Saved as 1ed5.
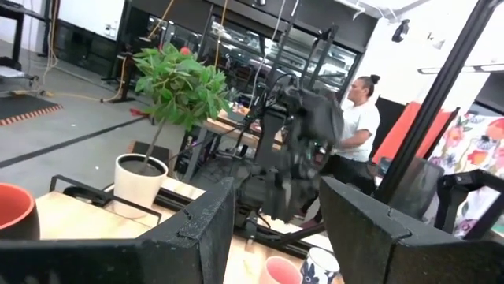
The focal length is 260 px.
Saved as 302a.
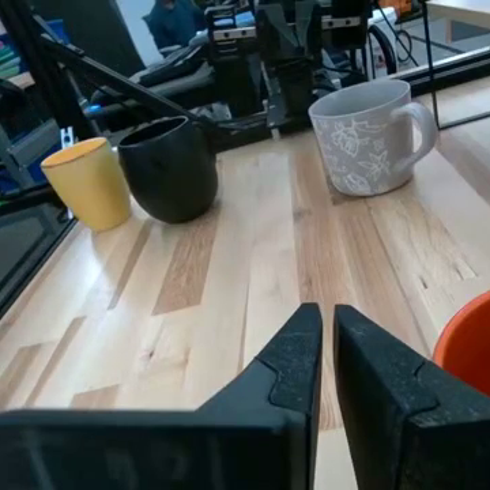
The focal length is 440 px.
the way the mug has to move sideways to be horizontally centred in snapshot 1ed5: right.
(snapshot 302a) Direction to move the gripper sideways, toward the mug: right.
